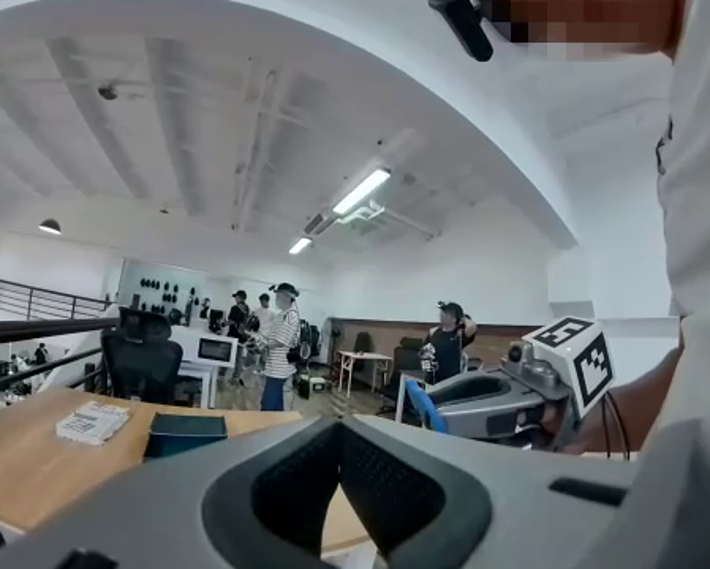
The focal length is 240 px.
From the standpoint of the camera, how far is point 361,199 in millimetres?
3263

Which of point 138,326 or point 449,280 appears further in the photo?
point 449,280

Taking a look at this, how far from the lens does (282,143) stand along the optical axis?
112.70 inches

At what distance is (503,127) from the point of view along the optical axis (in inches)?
44.81

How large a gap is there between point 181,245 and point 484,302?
6.477 meters

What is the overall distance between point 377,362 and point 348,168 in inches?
137.23

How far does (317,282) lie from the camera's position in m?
6.252

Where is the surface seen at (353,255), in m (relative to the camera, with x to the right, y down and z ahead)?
(-0.035, -0.738, 5.981)

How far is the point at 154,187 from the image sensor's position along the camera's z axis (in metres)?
4.007

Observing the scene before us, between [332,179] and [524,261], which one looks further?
[332,179]

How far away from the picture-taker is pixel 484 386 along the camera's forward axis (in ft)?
0.742

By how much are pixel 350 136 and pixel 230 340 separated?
2645 millimetres

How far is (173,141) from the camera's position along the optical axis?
104.48 inches

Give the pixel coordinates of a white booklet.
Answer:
(90, 421)

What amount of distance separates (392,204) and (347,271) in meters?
2.617

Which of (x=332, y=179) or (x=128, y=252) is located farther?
(x=128, y=252)

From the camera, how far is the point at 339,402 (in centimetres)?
352.0

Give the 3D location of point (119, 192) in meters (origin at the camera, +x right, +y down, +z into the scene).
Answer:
(-5.432, -2.312, 3.914)
